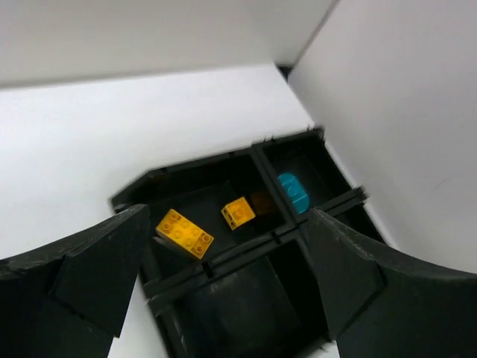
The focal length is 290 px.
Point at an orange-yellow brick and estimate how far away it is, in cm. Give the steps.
Pixel: (174, 227)
Endpoints: (162, 219), (206, 248)
Span in the image = √((206 - 162)² + (248 - 219)²) = 53 px
True span ≈ 6.5 cm
Distance = focal length · true span / span in the image = 290 · 6.5 / 53 = 35.6 cm
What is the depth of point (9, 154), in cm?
34.5
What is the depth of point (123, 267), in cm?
11.9
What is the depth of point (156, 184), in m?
0.338
